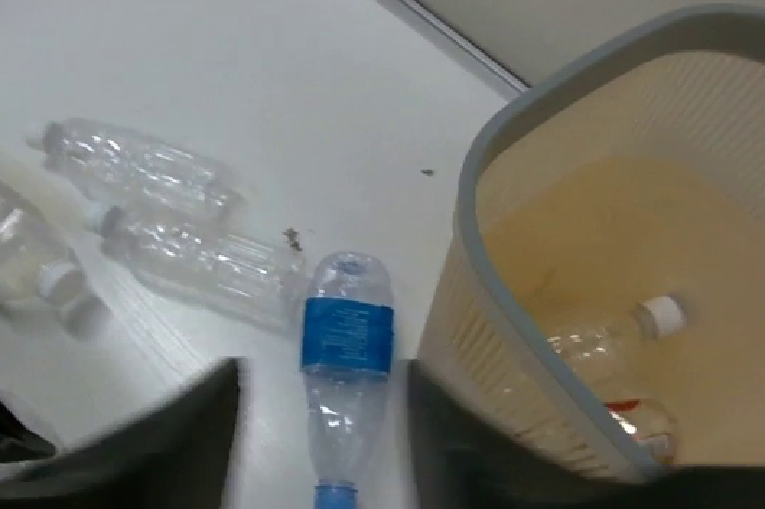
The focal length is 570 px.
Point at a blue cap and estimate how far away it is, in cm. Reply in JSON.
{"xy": [335, 501], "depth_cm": 42.9}
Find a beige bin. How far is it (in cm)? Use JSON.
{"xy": [687, 94], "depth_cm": 32.2}
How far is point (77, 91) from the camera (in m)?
0.633
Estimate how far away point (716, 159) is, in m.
0.349
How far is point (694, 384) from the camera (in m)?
0.444
